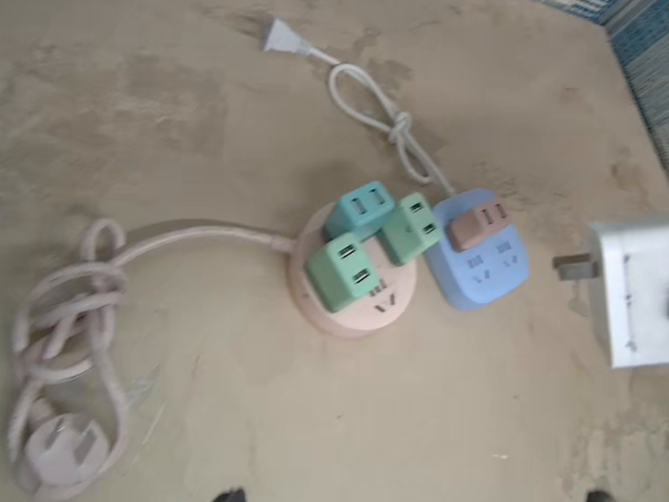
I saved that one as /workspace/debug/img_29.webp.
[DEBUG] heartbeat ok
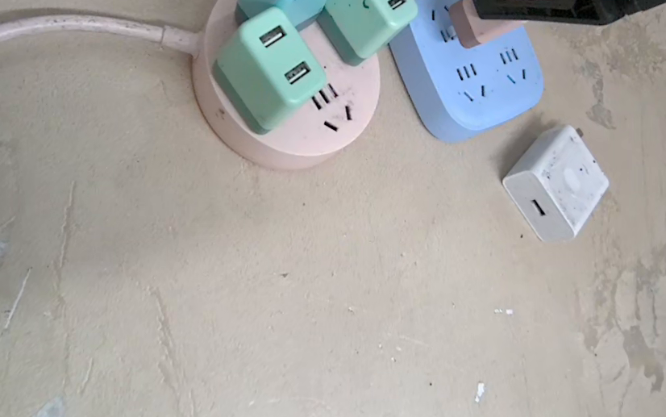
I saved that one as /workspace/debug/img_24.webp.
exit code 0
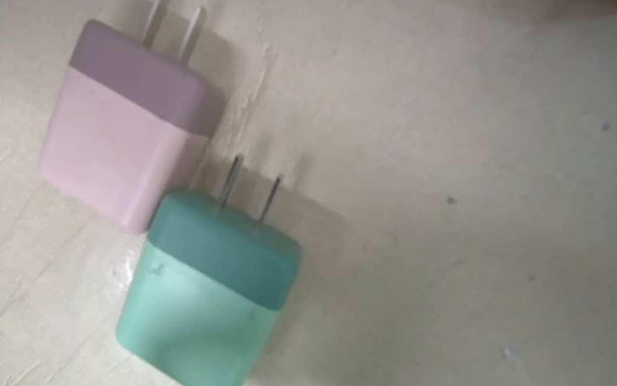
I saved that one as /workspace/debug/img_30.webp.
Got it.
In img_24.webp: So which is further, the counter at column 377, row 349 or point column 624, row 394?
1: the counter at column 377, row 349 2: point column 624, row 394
2
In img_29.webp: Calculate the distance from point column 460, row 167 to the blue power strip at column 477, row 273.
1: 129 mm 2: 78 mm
1
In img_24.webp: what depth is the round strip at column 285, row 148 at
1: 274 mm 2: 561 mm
1
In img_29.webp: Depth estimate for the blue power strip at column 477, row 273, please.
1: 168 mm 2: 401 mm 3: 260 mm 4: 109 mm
2
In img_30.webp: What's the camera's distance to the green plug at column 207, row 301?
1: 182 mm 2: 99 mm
2
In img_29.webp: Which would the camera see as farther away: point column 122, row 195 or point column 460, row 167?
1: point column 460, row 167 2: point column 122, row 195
1
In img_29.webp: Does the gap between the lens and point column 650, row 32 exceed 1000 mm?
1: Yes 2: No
2
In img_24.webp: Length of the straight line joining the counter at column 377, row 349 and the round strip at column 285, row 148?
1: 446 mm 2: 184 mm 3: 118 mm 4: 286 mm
3
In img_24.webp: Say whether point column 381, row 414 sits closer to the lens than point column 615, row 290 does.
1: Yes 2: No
1
